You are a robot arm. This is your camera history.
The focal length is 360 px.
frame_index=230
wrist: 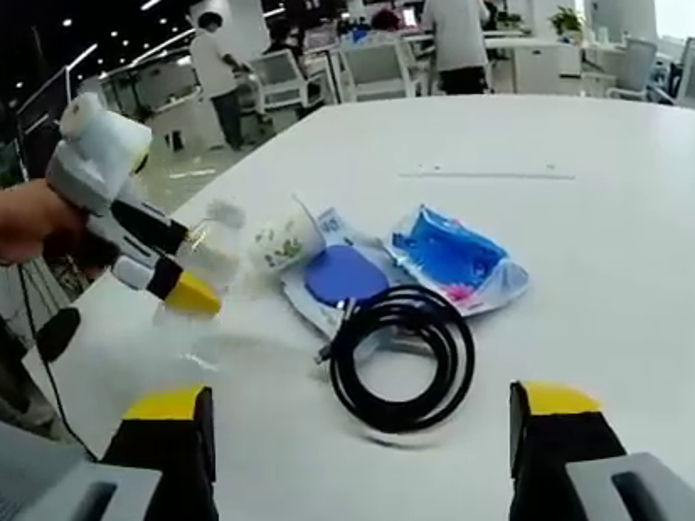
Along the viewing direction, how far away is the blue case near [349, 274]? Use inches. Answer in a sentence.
From the lens, the blue case near [349, 274] is about 14.9 in away.

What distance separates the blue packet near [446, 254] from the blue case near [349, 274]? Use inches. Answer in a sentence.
As the crow flies, the blue packet near [446, 254] to the blue case near [349, 274] is 4.1 in.

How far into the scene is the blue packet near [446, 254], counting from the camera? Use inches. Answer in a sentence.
The camera is separated from the blue packet near [446, 254] by 13.8 in.

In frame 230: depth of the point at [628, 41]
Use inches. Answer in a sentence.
Looking through the camera, the point at [628, 41] is about 59.9 in away.

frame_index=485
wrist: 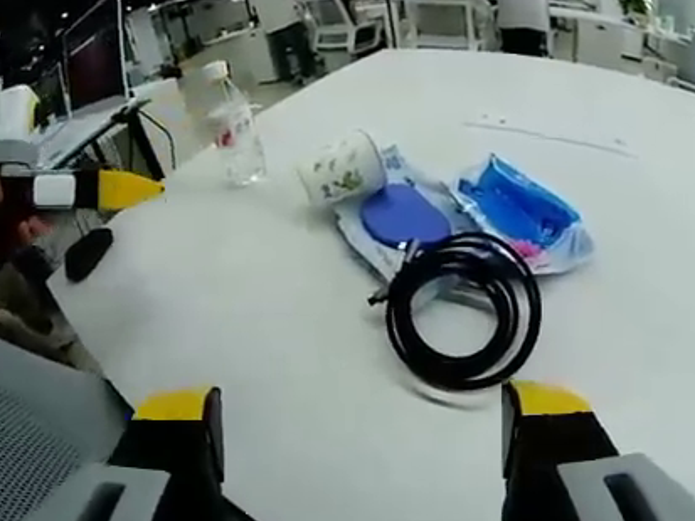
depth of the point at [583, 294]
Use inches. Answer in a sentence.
The depth at the point at [583, 294] is 9.9 in.

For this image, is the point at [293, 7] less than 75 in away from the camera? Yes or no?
No

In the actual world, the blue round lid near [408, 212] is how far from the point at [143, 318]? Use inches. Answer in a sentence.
The Euclidean distance from the blue round lid near [408, 212] to the point at [143, 318] measures 11.6 in.

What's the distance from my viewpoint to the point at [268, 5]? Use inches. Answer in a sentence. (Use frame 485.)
From the lens, the point at [268, 5] is about 110.7 in away.

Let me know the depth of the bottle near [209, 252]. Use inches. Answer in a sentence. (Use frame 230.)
The depth of the bottle near [209, 252] is 11.8 in.

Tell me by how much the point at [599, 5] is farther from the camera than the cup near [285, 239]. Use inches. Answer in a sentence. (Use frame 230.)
Measured from the camera, the point at [599, 5] sits behind the cup near [285, 239] by 104.7 in.

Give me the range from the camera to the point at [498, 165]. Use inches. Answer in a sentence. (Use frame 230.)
The camera sees the point at [498, 165] at a depth of 21.5 in.

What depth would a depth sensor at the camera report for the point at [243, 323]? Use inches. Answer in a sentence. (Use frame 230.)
In camera coordinates, the point at [243, 323] has a depth of 14.5 in.

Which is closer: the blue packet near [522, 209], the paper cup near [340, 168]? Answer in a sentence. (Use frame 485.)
Out of the blue packet near [522, 209] and the paper cup near [340, 168], closest to the camera is the blue packet.

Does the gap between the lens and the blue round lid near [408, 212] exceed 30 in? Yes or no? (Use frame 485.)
No

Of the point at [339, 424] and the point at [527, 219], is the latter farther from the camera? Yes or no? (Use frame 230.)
Yes

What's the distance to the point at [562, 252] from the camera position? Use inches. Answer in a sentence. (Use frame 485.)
The camera sees the point at [562, 252] at a depth of 10.3 in.

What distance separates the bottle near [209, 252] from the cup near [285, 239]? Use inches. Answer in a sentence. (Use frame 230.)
The actual distance between the bottle near [209, 252] and the cup near [285, 239] is close to 3.9 in.

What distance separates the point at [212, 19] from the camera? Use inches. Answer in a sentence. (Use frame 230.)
Measured from the camera, the point at [212, 19] is 115.9 in away.

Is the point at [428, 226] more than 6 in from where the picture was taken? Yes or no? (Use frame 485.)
Yes

